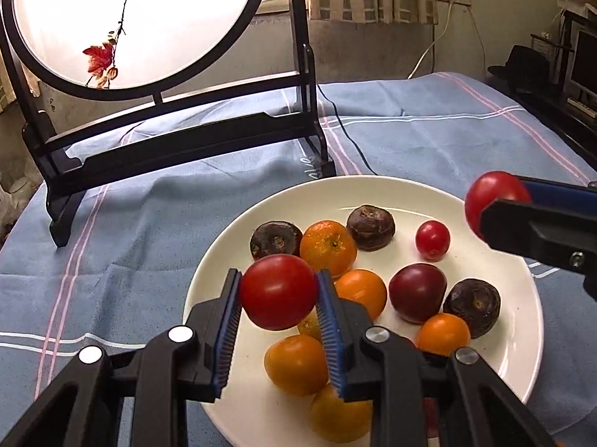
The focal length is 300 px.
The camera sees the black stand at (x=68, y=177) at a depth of 32.8 centimetres.
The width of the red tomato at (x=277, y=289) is 3.0 centimetres.
